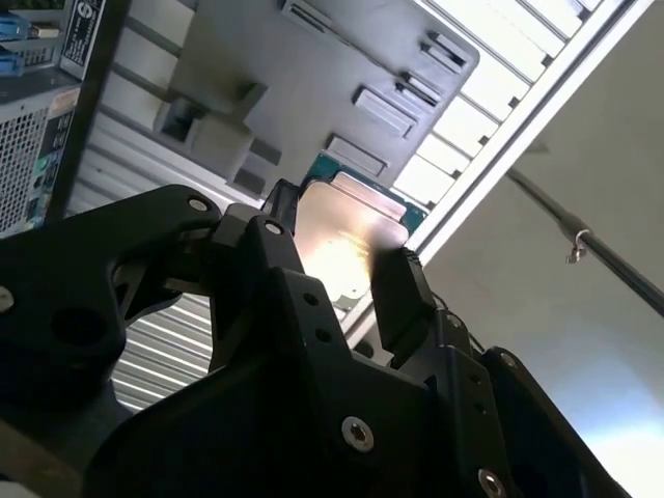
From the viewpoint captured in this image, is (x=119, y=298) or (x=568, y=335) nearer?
(x=119, y=298)

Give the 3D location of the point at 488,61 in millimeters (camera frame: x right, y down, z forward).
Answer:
(135, -161, 350)

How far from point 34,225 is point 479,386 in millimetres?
431

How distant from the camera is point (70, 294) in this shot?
66 millimetres

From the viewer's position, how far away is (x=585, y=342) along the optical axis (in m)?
1.699

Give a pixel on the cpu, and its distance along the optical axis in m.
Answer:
[349,244], 0.147 m

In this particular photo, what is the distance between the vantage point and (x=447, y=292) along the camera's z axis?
59.82 inches

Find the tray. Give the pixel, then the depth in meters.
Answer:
(311, 93), 0.355 meters

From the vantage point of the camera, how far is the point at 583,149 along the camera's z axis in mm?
1242

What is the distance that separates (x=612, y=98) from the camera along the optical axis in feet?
3.817

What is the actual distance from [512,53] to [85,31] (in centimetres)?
34.6

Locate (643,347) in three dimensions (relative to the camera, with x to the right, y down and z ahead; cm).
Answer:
(133.3, 42.1, 173.0)

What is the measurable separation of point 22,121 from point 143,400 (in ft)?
1.355

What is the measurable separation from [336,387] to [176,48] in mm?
355

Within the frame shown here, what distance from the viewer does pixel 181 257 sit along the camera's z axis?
0.100 m

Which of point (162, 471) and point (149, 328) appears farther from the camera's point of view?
point (149, 328)

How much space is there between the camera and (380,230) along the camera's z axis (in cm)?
14.5

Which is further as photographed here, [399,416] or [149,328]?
[149,328]

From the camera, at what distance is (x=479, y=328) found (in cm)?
162.4
